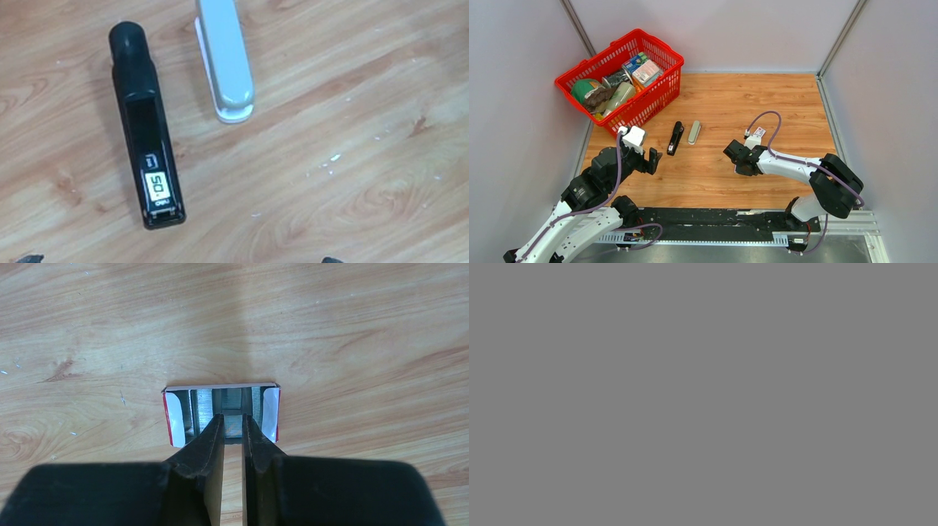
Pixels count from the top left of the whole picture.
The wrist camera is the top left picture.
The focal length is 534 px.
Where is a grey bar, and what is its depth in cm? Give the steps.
Position in the image: (224, 49)
Edges: (202, 57), (245, 47)
Apparent size = √((245 - 202)² + (57 - 47)²) = 44 px
Physical size ≈ 3.4 cm
Depth = focal length × physical size / apparent size = 534 × 3.4 / 44 = 41.3 cm
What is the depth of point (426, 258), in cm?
38.7
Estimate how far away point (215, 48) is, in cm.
40.1
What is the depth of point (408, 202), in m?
0.40
